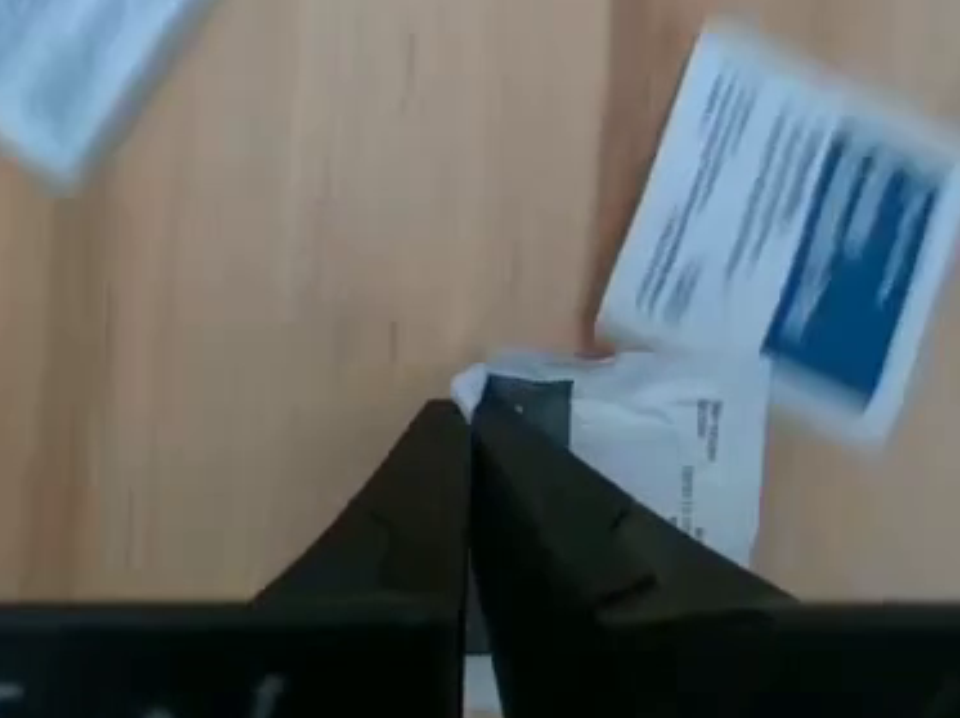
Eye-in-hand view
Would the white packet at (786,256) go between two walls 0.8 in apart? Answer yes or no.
no
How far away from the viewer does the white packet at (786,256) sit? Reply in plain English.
Relative to the camera, the white packet at (786,256) sits at a depth of 4.9 in.
